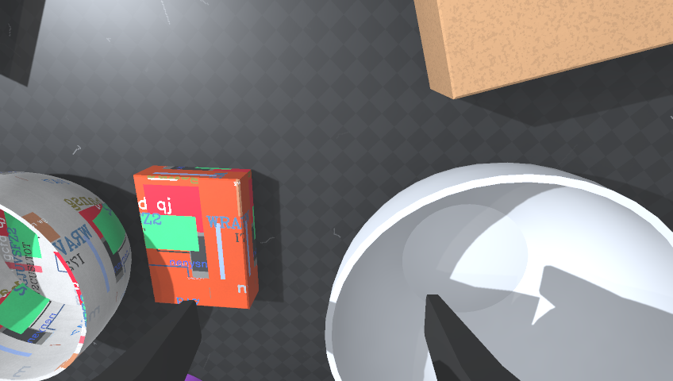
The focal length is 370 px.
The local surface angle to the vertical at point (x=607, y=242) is 25°.
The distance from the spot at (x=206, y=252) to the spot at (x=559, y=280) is 18.7 centimetres.
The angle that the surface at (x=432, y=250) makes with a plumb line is 90°.
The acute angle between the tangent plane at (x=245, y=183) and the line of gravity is 0°.
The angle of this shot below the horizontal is 70°.
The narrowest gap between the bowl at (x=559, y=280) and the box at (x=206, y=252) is 5.8 centimetres.
